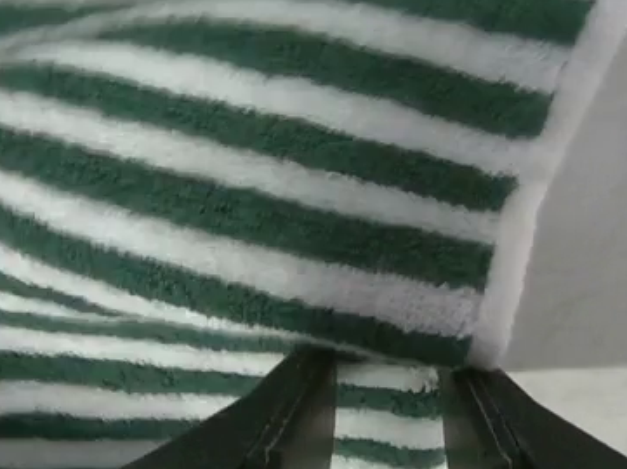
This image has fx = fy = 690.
Depth-wise, along the approach, the striped cloth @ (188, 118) lies in front of the fingers by 11 millimetres.
With respect to the fingers, the striped cloth is located on the left.
